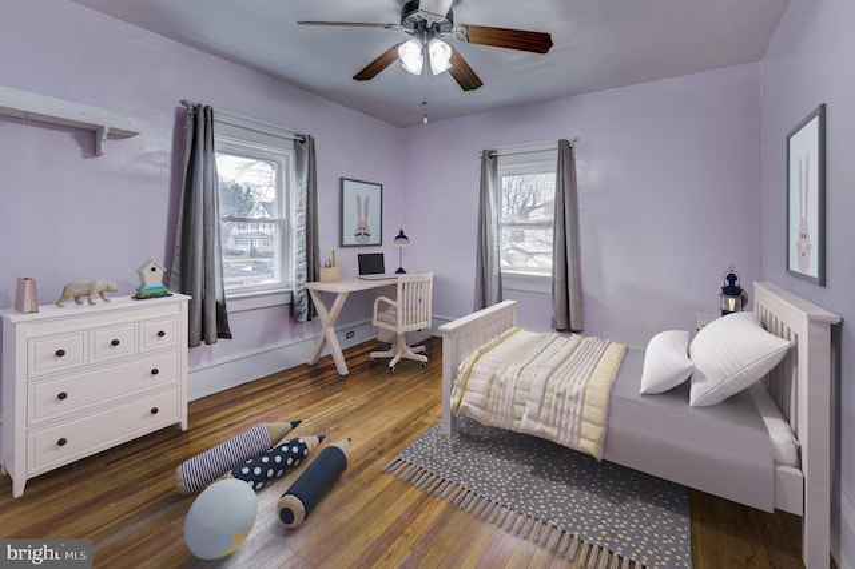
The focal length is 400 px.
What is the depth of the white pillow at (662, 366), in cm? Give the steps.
Edges: (665, 330), (665, 392)
Real span ≈ 28.3 cm
Apparent span = 392 - 330 = 62 px
Distance from the camera = focal length × real span / apparent span = 400 × 28.3 / 62 = 182.6 cm
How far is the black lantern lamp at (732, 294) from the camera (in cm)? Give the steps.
Edges: (732, 267), (732, 313)
Real span ≈ 29.8 cm
Apparent span = 313 - 267 = 46 px
Distance from the camera = focal length × real span / apparent span = 400 × 29.8 / 46 = 259.1 cm
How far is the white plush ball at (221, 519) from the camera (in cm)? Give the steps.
Edges: (220, 479), (220, 558)
Real span ≈ 28.7 cm
Apparent span = 558 - 479 = 79 px
Distance from the camera = focal length × real span / apparent span = 400 × 28.7 / 79 = 145.3 cm
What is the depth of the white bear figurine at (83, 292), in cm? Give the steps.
Edges: (60, 294), (118, 289)
Real span ≈ 30.8 cm
Apparent span = √((118 - 60)² + (294 - 289)²) = 58 px
Distance from the camera = focal length × real span / apparent span = 400 × 30.8 / 58 = 212.4 cm
